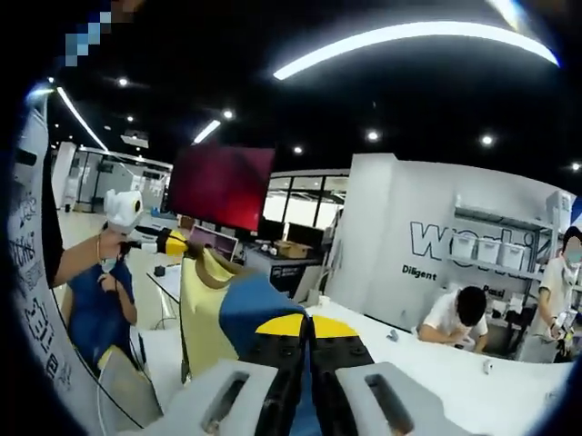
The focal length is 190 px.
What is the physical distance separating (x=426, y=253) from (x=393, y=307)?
920 millimetres

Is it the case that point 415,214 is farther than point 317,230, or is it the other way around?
point 317,230

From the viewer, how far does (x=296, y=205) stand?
15.185 ft

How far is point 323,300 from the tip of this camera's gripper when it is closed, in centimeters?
109.5

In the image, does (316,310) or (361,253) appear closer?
(316,310)

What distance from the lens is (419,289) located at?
7.408 ft

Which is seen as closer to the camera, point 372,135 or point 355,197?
point 372,135

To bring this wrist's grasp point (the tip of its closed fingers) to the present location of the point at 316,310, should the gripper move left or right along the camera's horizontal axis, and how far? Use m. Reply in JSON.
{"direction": "right", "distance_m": 0.079}

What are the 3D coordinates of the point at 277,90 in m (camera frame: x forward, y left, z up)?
(2.234, 0.354, 1.980)

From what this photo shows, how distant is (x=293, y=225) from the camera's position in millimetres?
4394

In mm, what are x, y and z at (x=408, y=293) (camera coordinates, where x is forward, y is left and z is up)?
(2351, -1525, -947)

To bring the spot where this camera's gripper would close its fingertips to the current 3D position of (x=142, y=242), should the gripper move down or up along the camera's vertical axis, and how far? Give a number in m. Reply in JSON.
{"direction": "up", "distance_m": 0.028}

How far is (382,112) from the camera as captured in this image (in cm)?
221.0

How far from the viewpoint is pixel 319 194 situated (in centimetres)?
423.8

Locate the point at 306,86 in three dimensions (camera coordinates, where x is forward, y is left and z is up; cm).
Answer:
(210.1, -6.0, 192.2)

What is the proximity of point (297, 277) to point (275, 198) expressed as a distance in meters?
2.928

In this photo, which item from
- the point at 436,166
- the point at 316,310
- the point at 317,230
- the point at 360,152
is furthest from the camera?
the point at 317,230

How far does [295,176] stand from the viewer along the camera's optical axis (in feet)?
15.921

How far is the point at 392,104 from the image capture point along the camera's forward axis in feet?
6.559

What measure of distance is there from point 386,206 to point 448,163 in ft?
4.125

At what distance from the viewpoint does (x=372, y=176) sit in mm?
2765

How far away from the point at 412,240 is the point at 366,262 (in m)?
0.750

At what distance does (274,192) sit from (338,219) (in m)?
2.868

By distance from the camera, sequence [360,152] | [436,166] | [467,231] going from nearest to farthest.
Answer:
[467,231], [436,166], [360,152]

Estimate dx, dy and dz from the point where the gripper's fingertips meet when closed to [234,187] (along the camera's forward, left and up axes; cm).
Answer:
(64.6, 30.2, 22.8)

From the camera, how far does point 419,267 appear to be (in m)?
2.317

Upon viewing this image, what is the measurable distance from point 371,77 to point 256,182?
2.124 m
